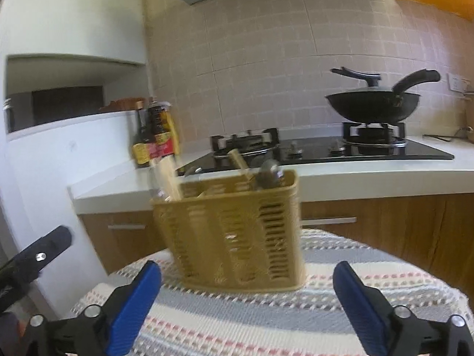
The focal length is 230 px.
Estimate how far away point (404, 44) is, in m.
0.635
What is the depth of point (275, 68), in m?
0.830
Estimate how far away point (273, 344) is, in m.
0.214
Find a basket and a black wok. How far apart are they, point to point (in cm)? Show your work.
Basket: at (234, 238), depth ≈ 26.4 cm
Black wok: at (375, 103), depth ≈ 48.0 cm
Difference across the image ≈ 46.0 cm
Depth difference = 48.0 − 26.4 = 21.6 cm
Straight-line distance = √(difference across the image² + depth difference²) = √(46.0² + 21.6²) = 50.8 cm
